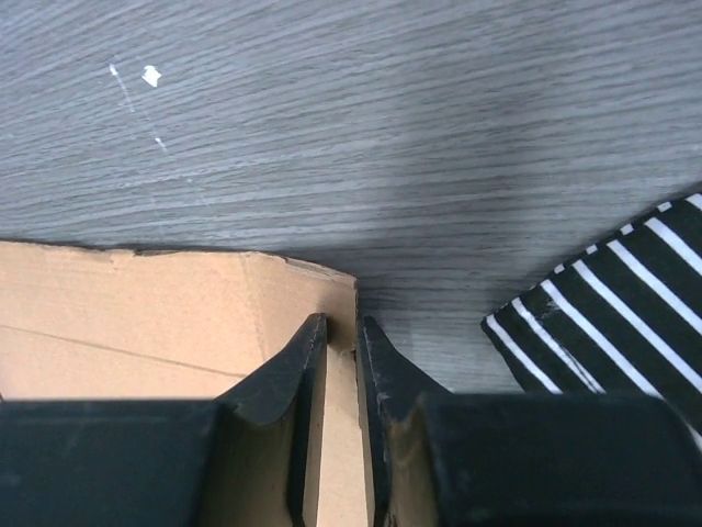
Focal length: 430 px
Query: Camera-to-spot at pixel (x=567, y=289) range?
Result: approximately 0.117 m
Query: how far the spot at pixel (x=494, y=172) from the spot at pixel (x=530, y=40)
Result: approximately 0.034 m
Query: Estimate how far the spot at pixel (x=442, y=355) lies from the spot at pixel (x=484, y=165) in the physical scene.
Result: approximately 0.066 m
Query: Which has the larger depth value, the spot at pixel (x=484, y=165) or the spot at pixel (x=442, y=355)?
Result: the spot at pixel (x=442, y=355)
